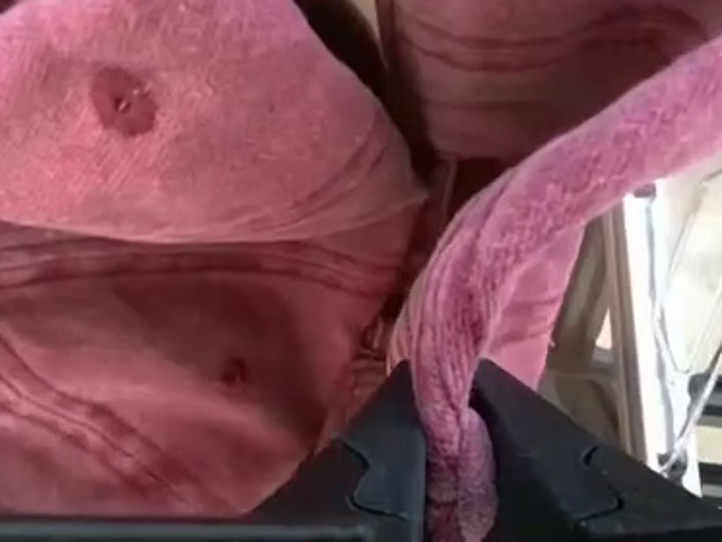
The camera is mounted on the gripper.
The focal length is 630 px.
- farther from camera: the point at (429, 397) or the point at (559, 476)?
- The point at (429, 397)
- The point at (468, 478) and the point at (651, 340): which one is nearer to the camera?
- The point at (468, 478)
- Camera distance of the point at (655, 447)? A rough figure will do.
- Roughly 9 inches
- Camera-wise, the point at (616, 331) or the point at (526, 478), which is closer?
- The point at (526, 478)
